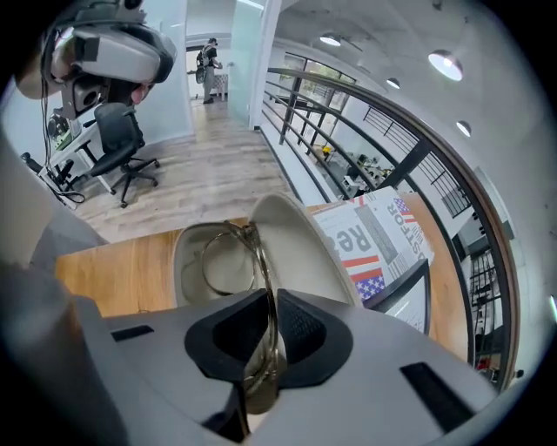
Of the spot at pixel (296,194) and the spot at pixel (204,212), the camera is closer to the spot at pixel (204,212).
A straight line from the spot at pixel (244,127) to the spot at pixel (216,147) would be 0.77m long.
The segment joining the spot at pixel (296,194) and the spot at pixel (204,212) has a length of 0.86m.
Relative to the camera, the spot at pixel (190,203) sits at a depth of 1.04m.
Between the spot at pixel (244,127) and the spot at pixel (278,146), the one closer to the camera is the spot at pixel (278,146).
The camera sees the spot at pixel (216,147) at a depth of 1.47m.
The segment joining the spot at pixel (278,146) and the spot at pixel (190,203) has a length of 1.28m.
